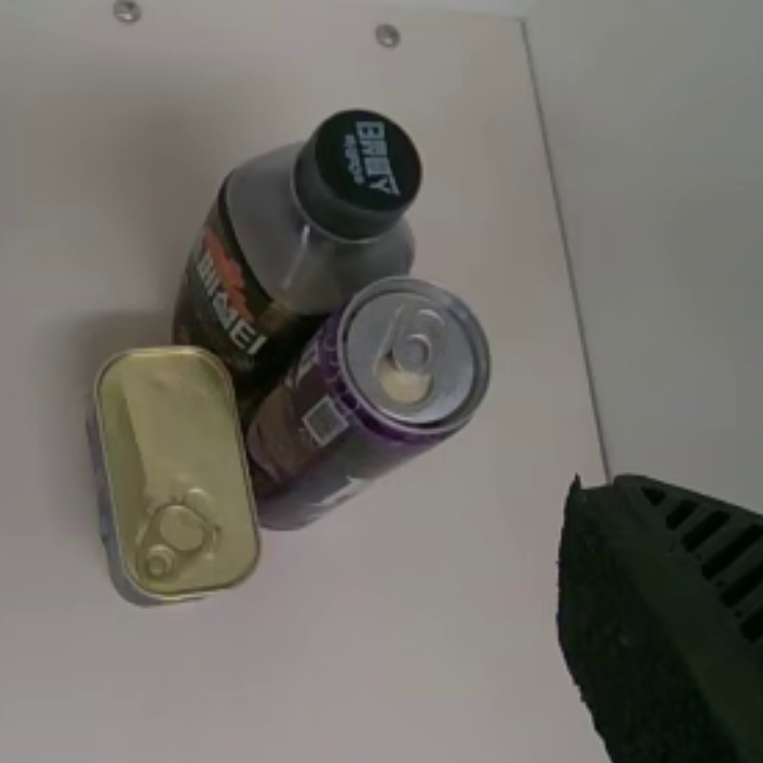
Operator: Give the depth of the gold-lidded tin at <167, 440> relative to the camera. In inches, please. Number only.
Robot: 17.0
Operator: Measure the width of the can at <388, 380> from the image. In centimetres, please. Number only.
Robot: 5.1
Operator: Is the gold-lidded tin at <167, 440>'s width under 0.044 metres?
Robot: no
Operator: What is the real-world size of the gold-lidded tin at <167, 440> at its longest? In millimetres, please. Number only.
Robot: 100
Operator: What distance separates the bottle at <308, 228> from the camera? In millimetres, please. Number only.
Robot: 370
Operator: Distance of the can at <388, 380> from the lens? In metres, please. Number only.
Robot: 0.352
